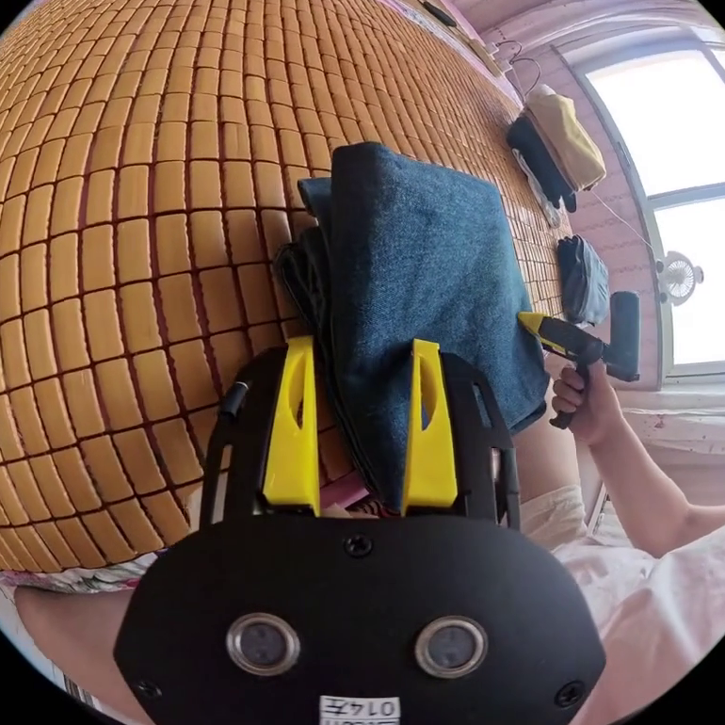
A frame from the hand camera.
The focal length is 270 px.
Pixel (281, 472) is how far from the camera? 6.9 centimeters.
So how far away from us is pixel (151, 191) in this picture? 10.0 centimeters.
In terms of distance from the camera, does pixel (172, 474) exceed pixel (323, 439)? No.
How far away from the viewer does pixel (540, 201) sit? 46.1 centimeters.
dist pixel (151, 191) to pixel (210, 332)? 9.2 centimeters.
